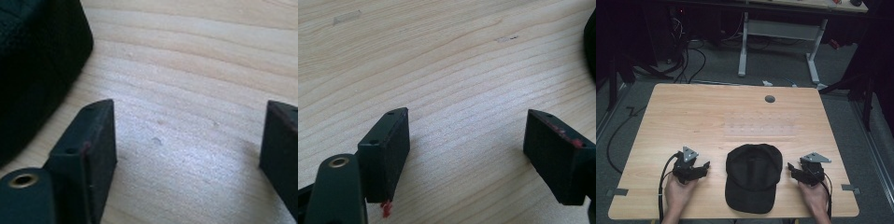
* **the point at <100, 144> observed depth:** 82 millimetres
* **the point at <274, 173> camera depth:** 90 millimetres
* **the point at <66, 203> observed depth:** 71 millimetres
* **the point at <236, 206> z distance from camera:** 113 millimetres
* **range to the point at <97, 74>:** 144 millimetres
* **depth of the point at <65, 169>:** 70 millimetres
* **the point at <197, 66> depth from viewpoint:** 144 millimetres
